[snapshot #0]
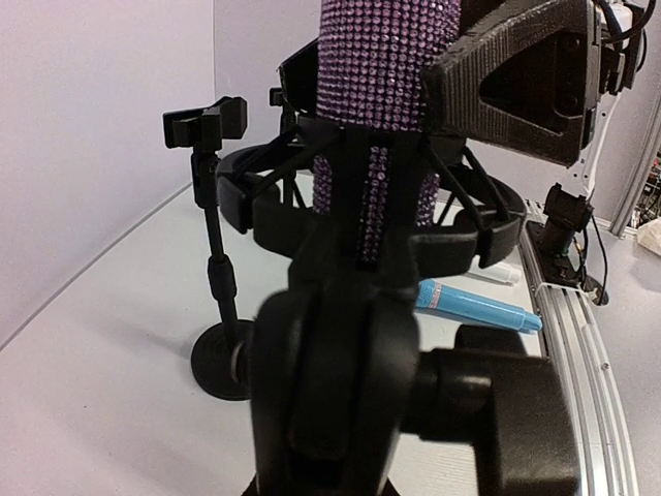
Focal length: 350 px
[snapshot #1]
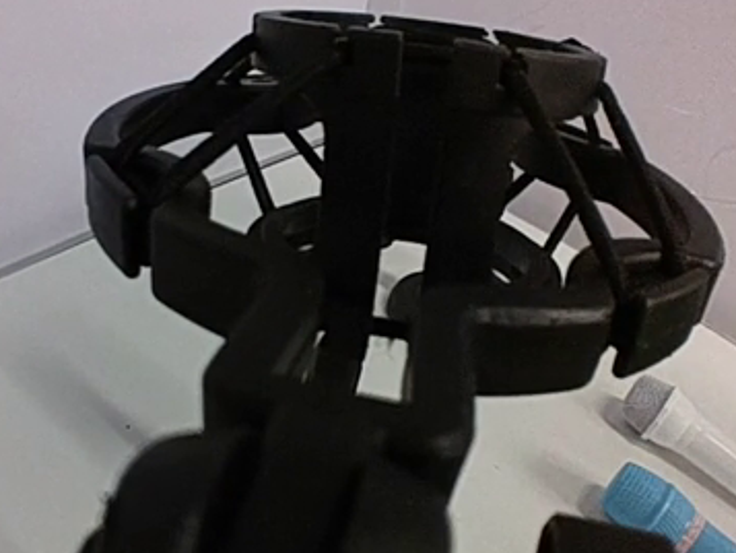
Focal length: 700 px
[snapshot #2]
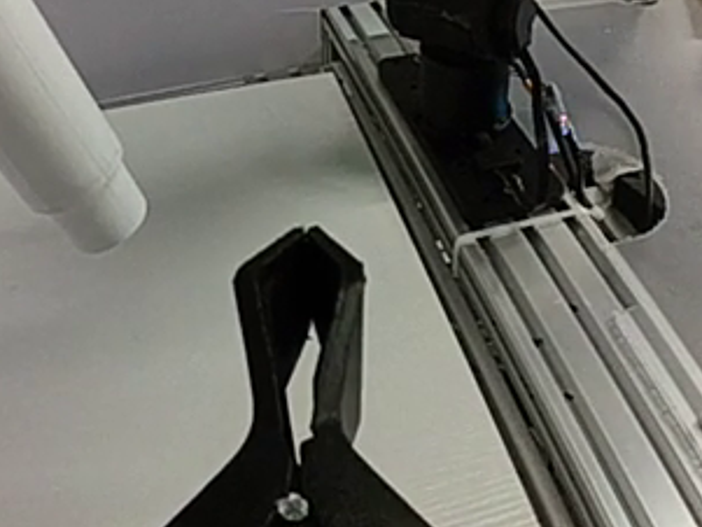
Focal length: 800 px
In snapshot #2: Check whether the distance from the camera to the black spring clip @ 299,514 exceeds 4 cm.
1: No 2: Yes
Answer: 2
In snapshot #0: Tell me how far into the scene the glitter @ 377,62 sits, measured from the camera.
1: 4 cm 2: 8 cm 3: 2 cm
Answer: 2
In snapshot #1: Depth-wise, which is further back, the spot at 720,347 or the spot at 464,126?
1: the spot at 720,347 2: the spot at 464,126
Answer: 1
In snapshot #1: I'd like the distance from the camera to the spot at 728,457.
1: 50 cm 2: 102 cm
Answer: 1
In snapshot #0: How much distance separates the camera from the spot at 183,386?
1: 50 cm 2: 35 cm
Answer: 2
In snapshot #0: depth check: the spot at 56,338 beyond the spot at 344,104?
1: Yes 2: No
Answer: 1
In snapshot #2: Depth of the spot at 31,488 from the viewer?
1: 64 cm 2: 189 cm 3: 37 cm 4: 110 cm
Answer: 3
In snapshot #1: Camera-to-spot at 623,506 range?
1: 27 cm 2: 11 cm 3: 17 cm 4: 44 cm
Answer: 4
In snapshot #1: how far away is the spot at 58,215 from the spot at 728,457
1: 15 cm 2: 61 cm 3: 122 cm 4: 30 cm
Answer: 2
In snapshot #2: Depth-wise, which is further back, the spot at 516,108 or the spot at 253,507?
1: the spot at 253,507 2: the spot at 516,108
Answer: 2
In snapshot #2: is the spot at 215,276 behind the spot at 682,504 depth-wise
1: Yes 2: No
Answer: 1
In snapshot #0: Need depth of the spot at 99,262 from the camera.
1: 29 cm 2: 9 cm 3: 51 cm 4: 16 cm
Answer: 3
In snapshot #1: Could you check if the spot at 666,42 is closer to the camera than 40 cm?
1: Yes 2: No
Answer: 2
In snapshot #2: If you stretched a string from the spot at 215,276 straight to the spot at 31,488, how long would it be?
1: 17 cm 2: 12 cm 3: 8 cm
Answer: 1
